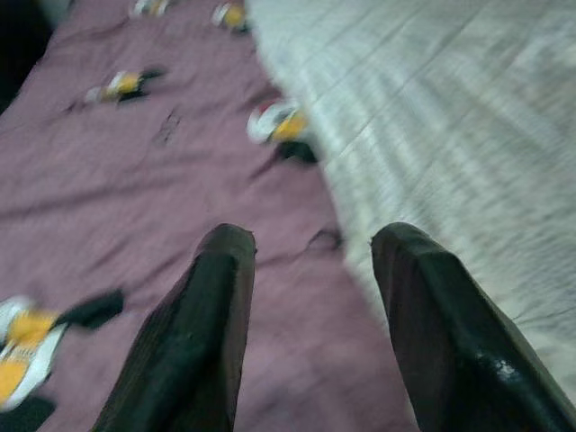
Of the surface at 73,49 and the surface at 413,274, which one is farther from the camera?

I'd go with the surface at 73,49.

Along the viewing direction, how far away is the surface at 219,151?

Roughly 390 mm from the viewpoint.

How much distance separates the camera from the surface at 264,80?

496 mm or so.

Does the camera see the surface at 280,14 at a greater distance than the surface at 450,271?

Yes

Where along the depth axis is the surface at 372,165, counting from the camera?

The surface at 372,165 sits about 360 mm away.

